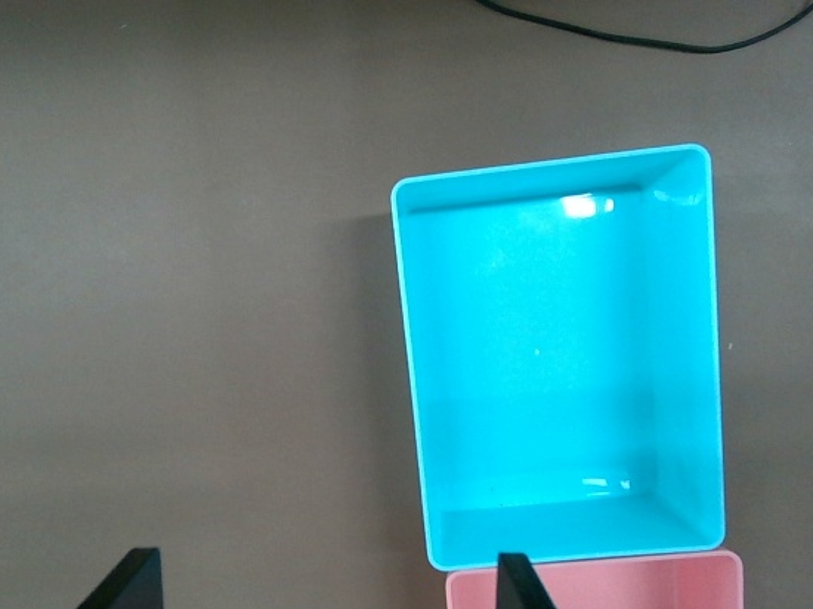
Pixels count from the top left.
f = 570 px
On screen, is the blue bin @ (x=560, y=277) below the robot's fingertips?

No.

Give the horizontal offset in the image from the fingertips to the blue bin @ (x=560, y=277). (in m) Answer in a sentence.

To be in line with the blue bin @ (x=560, y=277), the fingertips should slide 0.194m to the right.

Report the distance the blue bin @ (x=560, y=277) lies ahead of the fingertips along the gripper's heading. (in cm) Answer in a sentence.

In the pointing direction, the distance still to close between the jaws and the blue bin @ (x=560, y=277) is 38.9cm.

